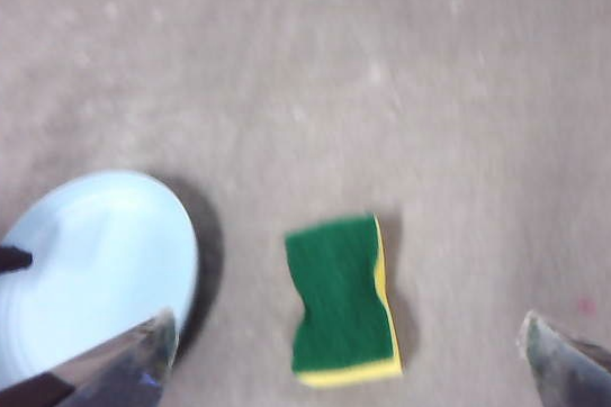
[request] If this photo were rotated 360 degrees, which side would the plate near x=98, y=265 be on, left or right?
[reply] left
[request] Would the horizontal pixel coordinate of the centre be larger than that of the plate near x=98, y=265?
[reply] yes
